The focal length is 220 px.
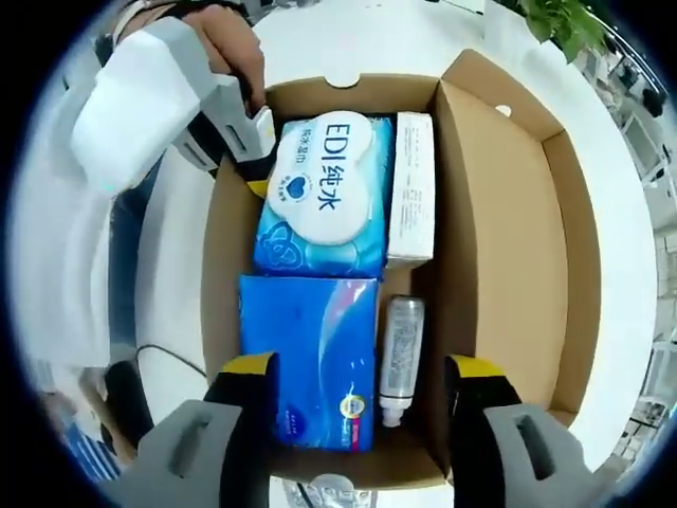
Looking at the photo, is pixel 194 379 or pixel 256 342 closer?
pixel 256 342

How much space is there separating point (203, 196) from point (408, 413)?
323 mm

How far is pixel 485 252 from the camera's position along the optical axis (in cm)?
10.4

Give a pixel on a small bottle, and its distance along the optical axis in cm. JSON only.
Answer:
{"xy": [400, 347], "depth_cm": 15.2}

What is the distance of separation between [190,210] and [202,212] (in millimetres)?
24

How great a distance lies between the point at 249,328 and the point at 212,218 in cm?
7.9

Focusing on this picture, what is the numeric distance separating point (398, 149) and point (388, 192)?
32 millimetres

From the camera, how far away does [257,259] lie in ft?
0.503

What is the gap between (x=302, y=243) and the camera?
5.81 inches

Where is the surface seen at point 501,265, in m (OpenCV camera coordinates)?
(0.086, 0.005, 0.108)

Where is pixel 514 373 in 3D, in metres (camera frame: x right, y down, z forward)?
(0.110, 0.079, 0.106)

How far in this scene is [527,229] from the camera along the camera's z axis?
121 mm

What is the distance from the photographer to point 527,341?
11.2cm

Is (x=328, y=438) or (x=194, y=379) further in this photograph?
(x=194, y=379)

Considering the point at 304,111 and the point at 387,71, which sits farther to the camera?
the point at 304,111

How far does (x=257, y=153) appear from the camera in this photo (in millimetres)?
129

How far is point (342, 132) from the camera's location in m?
0.150

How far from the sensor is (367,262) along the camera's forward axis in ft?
0.475
